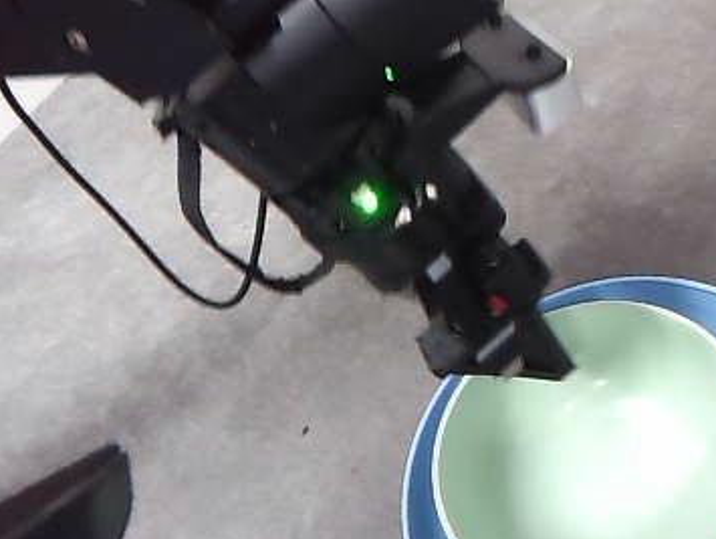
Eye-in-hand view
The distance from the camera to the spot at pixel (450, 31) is 27.7 cm.
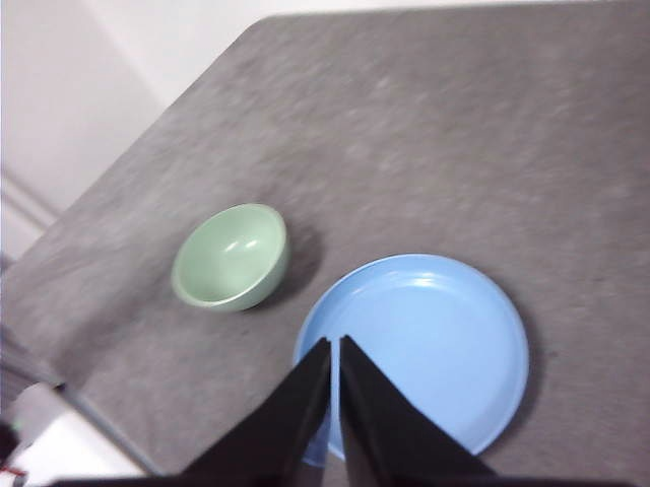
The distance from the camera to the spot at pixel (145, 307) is 57.5 cm.
